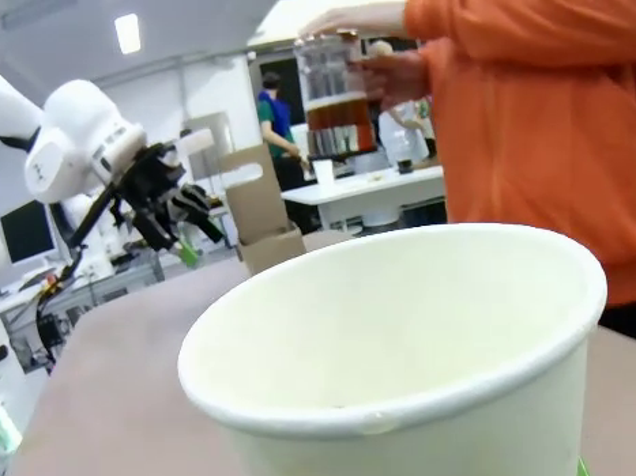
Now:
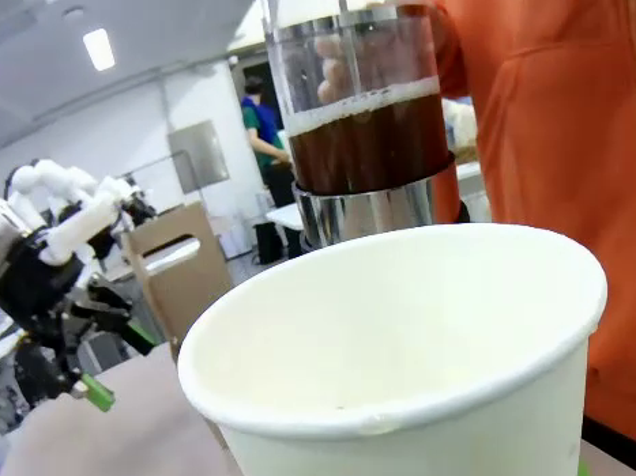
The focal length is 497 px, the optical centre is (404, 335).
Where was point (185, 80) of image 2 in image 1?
[204, 71]
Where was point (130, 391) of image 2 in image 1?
[180, 291]
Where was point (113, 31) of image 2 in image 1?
[143, 17]
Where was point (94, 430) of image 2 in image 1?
[154, 312]
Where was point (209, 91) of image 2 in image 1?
[225, 83]
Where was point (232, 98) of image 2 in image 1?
[247, 92]
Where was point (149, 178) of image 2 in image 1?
hidden
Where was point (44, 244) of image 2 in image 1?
[169, 150]
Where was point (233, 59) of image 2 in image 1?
[251, 54]
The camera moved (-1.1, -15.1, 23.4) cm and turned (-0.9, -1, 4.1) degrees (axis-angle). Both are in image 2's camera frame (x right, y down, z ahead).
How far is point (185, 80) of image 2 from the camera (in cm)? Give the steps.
Same point in image 1: (204, 71)
Lens distortion: too large to triangulate
Estimated depth ~ 512.9 cm
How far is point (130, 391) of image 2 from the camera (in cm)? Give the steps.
Same point in image 1: (180, 291)
Lens distortion: too large to triangulate
Estimated depth ~ 65.4 cm
